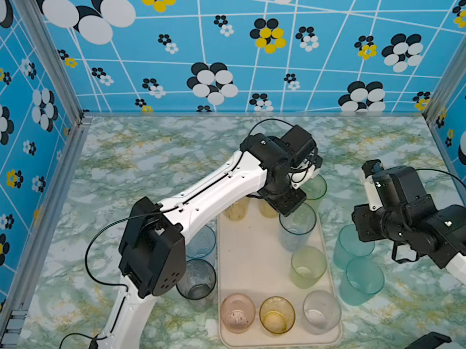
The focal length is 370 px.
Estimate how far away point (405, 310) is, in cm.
83.6
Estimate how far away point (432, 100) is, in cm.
121.5
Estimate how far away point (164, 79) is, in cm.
117.4
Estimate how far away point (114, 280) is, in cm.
88.6
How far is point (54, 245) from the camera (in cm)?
94.7
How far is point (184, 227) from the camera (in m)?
0.512
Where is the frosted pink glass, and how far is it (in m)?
(238, 311), 0.831 m
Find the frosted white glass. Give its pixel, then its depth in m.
(321, 313), 0.824 m
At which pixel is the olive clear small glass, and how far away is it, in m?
(277, 316), 0.826 m
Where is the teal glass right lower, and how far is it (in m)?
(364, 278), 0.828 m
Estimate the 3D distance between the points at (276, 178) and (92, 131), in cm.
77.5
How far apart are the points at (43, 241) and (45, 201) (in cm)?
14.8
